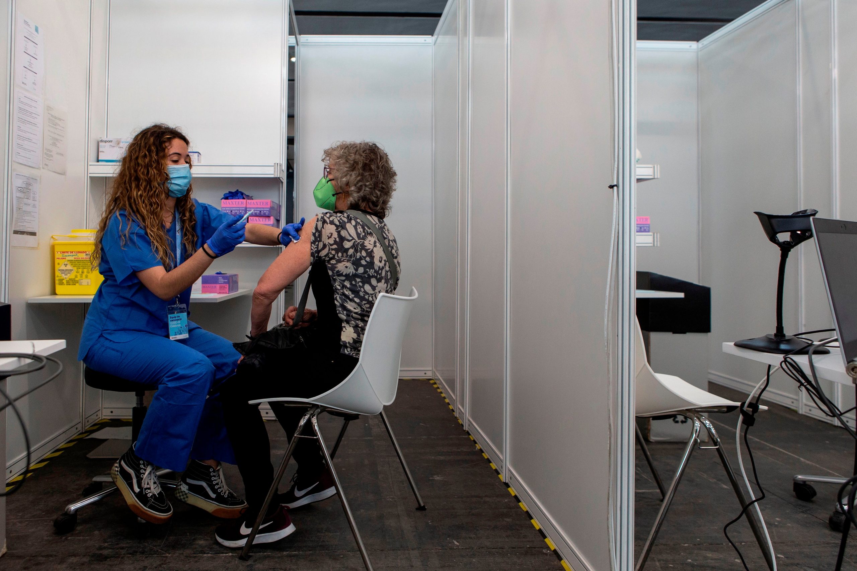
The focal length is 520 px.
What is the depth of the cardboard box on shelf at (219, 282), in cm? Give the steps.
Edges: (201, 282), (238, 282)
Real size ≈ 19.1 cm
Size in the image = 238 − 201 = 37 px
Distance = focal length × real size / size in the image = 520 × 19.1 / 37 = 268.4 cm
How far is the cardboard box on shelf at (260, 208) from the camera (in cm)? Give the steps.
Edges: (246, 205), (280, 210)
Real size ≈ 20.3 cm
Size in the image = √((280 − 246)² + (210 − 205)²) = 34 px
Distance = focal length × real size / size in the image = 520 × 20.3 / 34 = 310.5 cm
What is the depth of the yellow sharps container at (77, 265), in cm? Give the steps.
Edges: (77, 229), (77, 294)
Real size ≈ 32.1 cm
Size in the image = 294 − 229 = 65 px
Distance = focal length × real size / size in the image = 520 × 32.1 / 65 = 256.8 cm
